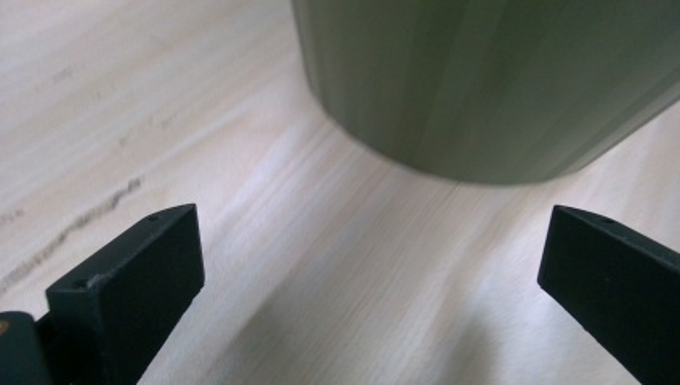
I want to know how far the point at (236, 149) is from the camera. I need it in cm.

Estimated at 14.8 cm.

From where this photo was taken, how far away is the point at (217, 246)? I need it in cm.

Roughly 12.7 cm from the viewpoint.

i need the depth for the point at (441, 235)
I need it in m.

I'd estimate 0.130 m.

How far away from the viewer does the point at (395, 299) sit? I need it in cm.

It's roughly 11.8 cm from the lens.

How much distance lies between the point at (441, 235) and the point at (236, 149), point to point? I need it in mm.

The distance is about 90 mm.

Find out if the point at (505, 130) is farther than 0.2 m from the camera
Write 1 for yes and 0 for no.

0

